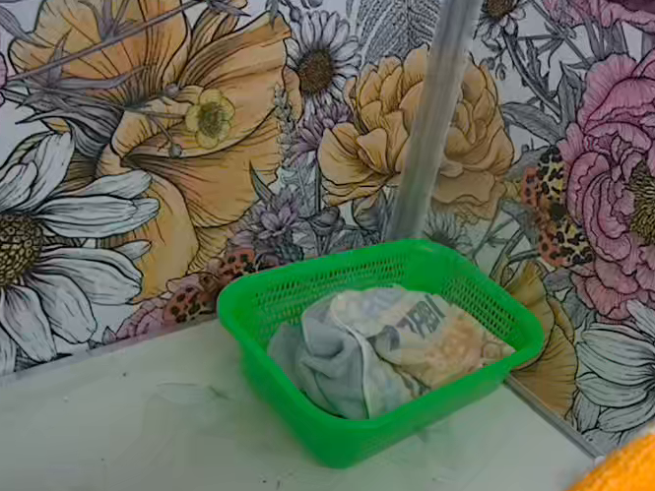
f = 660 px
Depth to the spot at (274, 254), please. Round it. roughly 0.98 meters
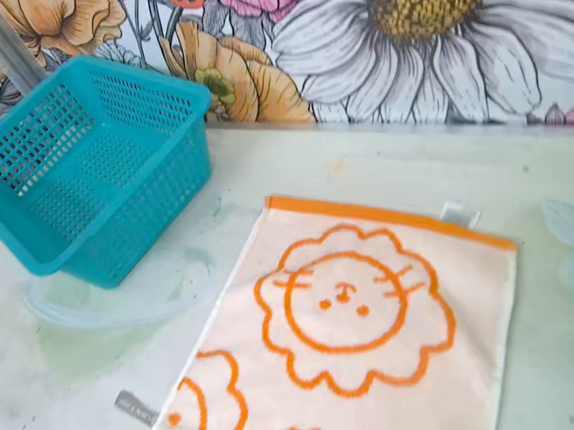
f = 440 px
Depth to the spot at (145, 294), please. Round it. roughly 0.47 meters
